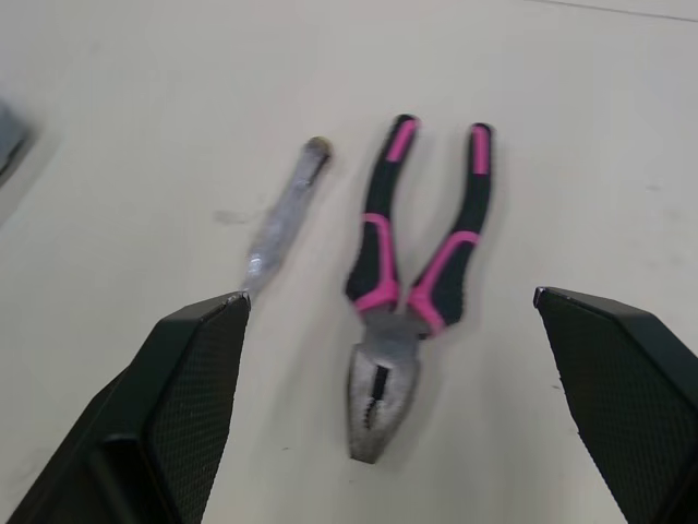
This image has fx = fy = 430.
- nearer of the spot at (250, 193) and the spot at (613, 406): the spot at (613, 406)
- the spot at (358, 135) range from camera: 23.0 centimetres
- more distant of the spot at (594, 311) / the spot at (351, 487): the spot at (351, 487)
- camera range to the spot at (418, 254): 19.3 centimetres
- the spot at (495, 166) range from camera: 20.7 centimetres
